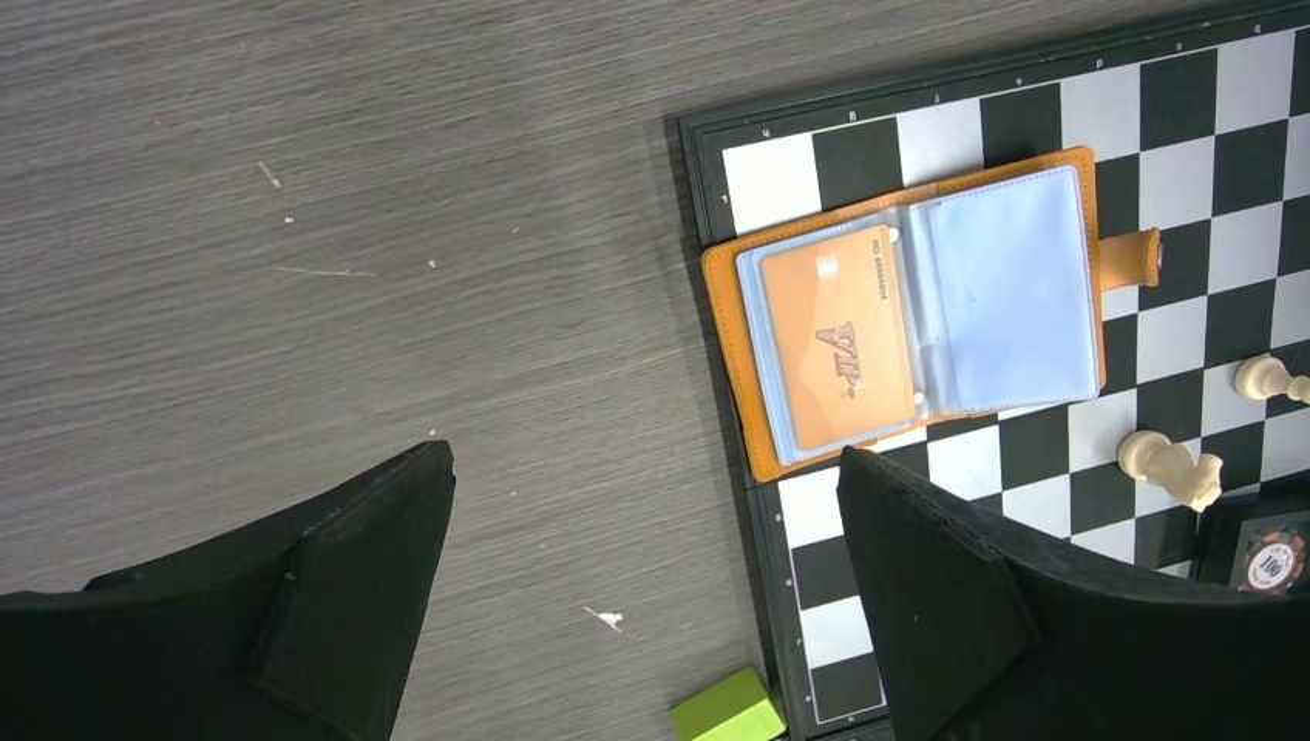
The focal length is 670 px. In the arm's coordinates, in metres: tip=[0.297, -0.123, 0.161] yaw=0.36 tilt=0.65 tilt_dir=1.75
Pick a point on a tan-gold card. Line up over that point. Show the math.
Tan-gold card: pixel (834, 278)
Going straight down, the gripper lands at: (597, 336)
Gap right in the image ≈ 0.093 m
Gap up in the image ≈ 0.028 m
Image right, in the arm's axes = (cos(yaw), sin(yaw)) = (cos(0.36), sin(0.36)) = (0.936, 0.352)
Image up, in the arm's axes = (-sin(yaw), cos(yaw)) = (-0.352, 0.936)
Move = gap right * image right + gap up * image up = 0.093 * (0.936, 0.352) + 0.028 * (-0.352, 0.936) = (0.077, 0.059) m
Target = tip + move = (0.297, -0.123) + (0.077, 0.059) = (0.374, -0.064) m
Length of the move = sqrt(0.077^2 + 0.059^2) = 0.097 m
Lined up to begin with (within 0.02 m)? 0.097 >= 0.02, so no
